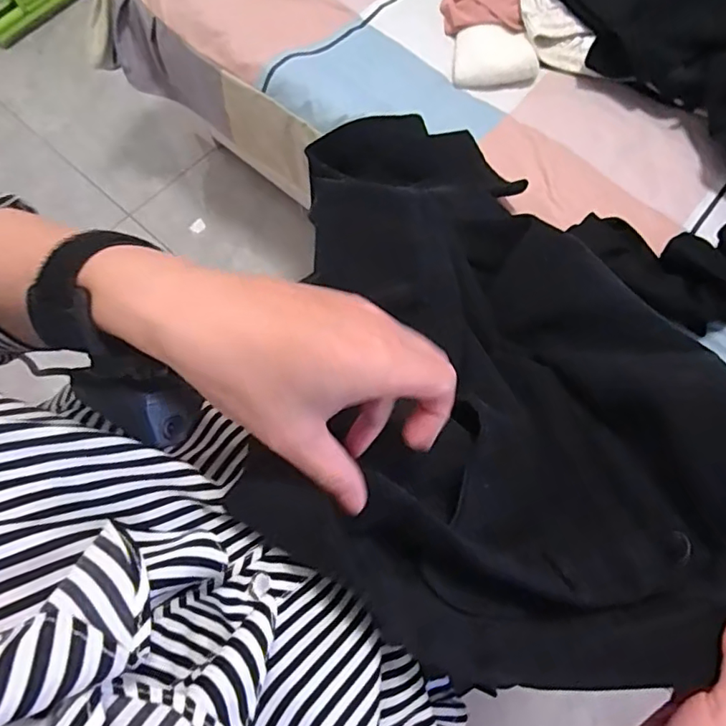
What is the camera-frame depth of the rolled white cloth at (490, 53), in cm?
86.6
